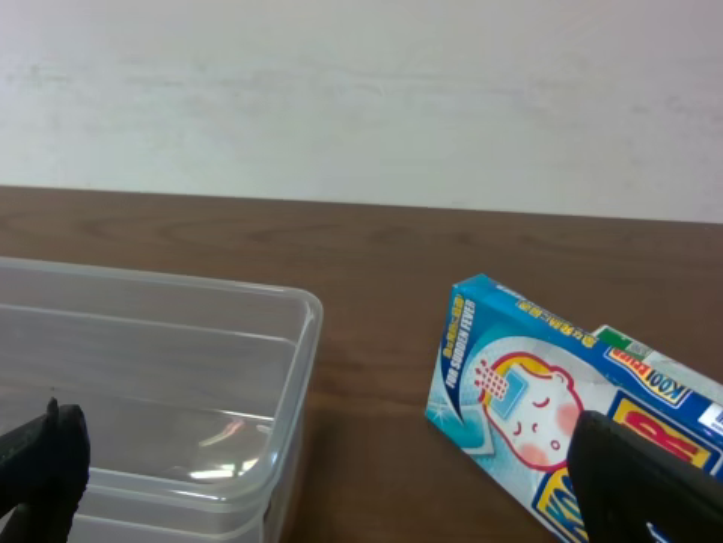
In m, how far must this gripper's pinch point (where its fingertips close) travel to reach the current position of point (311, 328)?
0.155

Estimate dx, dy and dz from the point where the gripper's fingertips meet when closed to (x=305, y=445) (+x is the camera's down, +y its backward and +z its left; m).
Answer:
(0.074, -0.208, 0.028)

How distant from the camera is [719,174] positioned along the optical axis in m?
0.577

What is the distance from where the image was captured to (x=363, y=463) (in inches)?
11.54

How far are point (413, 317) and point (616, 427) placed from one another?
335mm

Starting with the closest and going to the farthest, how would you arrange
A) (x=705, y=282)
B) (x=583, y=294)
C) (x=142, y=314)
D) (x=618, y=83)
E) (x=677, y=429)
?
(x=677, y=429) → (x=142, y=314) → (x=583, y=294) → (x=705, y=282) → (x=618, y=83)

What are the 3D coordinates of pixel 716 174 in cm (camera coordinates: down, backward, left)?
(-11.0, -57.8, -40.0)

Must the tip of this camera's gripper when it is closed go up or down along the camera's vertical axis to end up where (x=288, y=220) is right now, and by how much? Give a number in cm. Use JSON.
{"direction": "up", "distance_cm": 9.4}

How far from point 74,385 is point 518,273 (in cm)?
39.8

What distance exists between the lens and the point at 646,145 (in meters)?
0.566

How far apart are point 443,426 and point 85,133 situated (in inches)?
22.49

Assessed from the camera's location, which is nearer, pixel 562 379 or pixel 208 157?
pixel 562 379

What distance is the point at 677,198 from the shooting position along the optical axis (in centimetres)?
59.5

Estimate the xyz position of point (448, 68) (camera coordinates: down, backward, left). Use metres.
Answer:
(-0.221, -0.537, -0.093)

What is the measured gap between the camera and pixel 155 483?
0.167 meters

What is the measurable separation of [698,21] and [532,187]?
0.713 ft

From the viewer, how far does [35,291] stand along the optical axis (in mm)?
281

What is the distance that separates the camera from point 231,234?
0.539 m

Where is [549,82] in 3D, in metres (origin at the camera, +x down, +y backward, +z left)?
(-0.204, -0.538, -0.201)

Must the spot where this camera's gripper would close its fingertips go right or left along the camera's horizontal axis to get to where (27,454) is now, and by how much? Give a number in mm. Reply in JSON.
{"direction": "left", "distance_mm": 46}

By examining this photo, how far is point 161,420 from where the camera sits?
31.0 cm

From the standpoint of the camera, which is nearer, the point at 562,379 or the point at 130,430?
the point at 562,379

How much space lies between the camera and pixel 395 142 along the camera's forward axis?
0.583 meters

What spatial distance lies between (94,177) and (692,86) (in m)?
0.717

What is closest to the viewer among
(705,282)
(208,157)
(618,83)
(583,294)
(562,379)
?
(562,379)

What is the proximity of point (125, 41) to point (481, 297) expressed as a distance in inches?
20.43

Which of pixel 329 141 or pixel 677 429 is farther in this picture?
pixel 329 141
